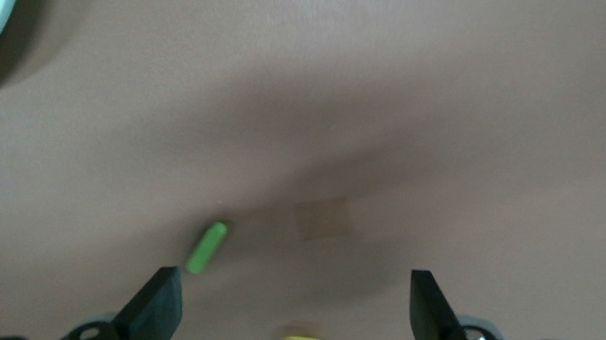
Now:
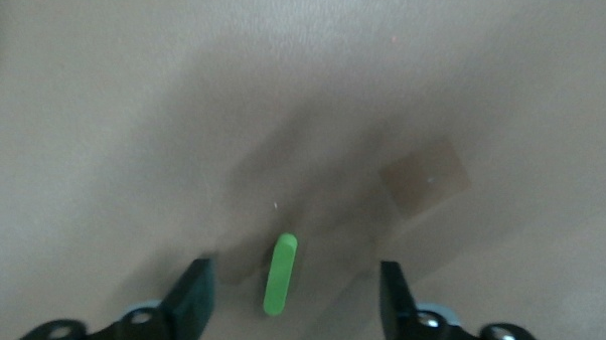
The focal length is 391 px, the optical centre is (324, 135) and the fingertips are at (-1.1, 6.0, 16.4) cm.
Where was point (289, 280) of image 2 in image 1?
[210, 253]
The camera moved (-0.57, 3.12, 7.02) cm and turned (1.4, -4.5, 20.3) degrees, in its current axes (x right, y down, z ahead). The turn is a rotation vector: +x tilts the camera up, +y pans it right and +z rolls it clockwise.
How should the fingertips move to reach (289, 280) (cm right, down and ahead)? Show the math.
Match in image 1: (210, 253)
Lens distortion: small
With the camera's turn undone = (210, 253) rotated by (-1.4, 4.5, -20.3) degrees = (290, 288)
Parallax in y = 288 − 280 = 8 px, too small to triangulate
Depth by eye ≈ 15.6 cm
Right of the camera = (x − centre x) × depth / focal length = (289 − 324) × 15.6 / 391 = -1.4 cm
Down from the camera = (y − centre y) × depth / focal length = (280 − 135) × 15.6 / 391 = 5.8 cm
Offset = (right, down, depth) − fingertips = (-1.4, 5.8, 15.6) − (-1.1, 6.0, 16.4) = (-0.3, -0.2, -0.8) cm
Between the fingers? yes
